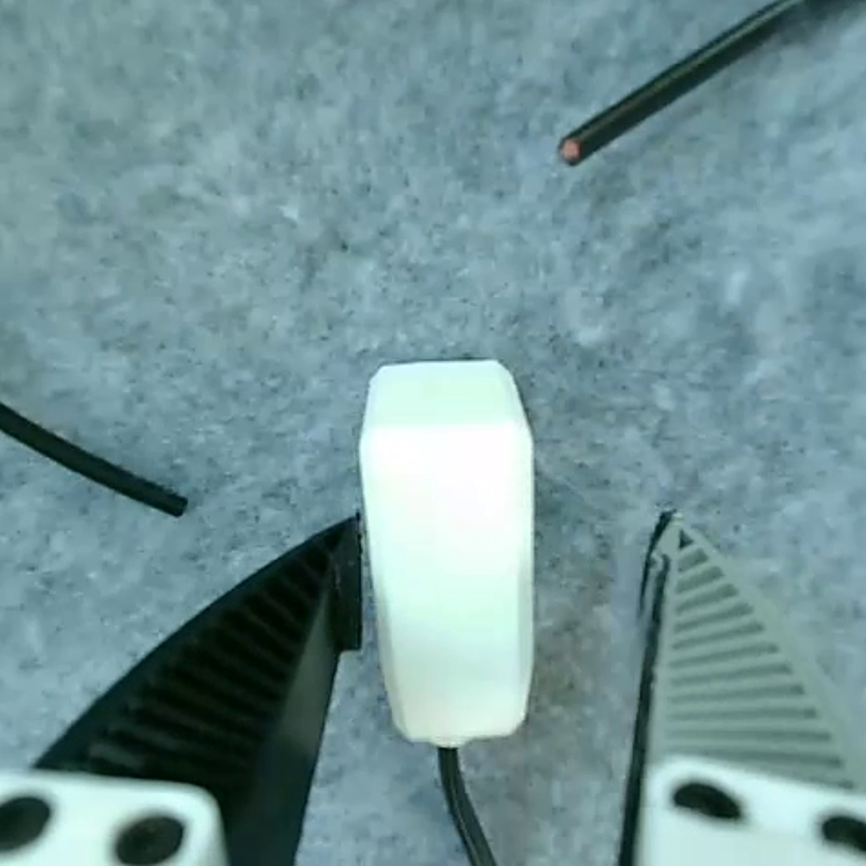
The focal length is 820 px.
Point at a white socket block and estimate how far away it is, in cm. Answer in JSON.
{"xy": [445, 456], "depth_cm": 10.1}
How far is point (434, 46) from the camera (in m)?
0.11
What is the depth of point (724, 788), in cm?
7.7
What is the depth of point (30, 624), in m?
0.14
